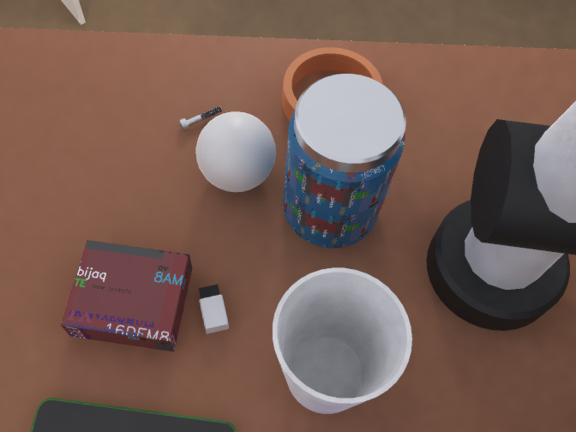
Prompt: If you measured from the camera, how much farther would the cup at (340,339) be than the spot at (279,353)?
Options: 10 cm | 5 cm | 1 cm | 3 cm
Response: 10 cm

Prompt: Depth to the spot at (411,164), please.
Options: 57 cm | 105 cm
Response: 57 cm

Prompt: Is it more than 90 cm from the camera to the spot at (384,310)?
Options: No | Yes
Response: No

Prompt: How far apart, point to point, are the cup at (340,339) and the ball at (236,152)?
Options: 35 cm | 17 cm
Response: 17 cm

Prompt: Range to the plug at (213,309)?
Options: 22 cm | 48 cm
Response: 48 cm

